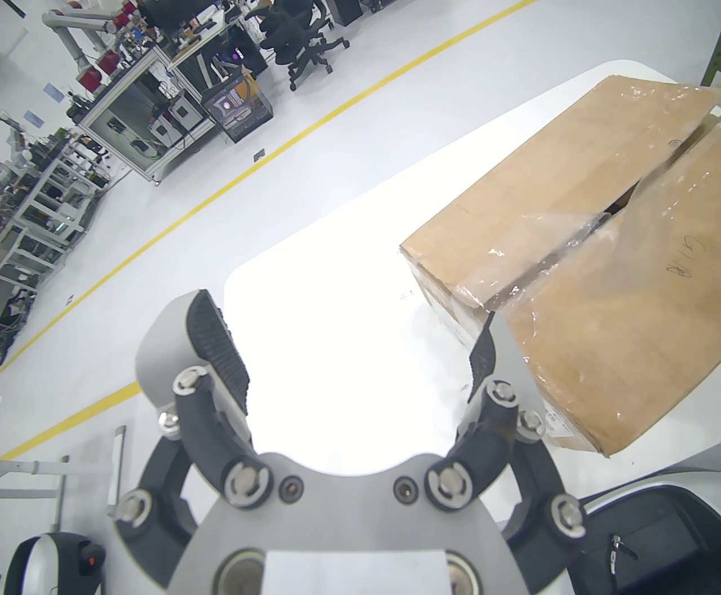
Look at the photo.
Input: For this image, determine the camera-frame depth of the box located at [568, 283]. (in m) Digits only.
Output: 0.2
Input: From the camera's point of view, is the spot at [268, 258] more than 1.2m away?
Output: Nope
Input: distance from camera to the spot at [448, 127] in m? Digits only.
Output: 1.5
